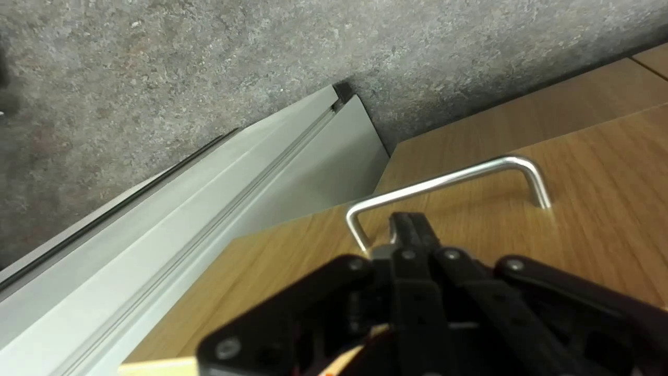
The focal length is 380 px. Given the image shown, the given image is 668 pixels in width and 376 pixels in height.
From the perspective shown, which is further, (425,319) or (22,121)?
(22,121)

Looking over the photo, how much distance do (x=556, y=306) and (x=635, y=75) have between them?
683 mm

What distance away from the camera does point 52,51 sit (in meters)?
1.28

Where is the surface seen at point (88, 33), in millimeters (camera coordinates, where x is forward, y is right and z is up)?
(1197, -771, 484)

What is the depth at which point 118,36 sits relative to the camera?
1167 mm

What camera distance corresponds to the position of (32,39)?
4.222ft

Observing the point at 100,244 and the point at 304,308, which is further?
the point at 100,244

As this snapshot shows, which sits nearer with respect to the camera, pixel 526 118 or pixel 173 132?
pixel 526 118

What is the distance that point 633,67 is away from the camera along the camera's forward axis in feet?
2.09

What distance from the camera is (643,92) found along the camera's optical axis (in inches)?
21.55

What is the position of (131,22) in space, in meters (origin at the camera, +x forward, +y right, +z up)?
(1.127, -0.599, 0.489)

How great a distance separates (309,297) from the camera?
104mm

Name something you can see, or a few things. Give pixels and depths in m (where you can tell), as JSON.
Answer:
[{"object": "handle", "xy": [438, 180]}, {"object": "floor", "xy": [157, 105], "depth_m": 1.247}]

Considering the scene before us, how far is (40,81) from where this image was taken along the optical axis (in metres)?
1.37

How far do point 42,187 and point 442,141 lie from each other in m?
1.76

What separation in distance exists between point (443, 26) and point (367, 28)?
0.18 m

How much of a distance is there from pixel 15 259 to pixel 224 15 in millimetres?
1984

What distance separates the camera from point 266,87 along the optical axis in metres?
1.09
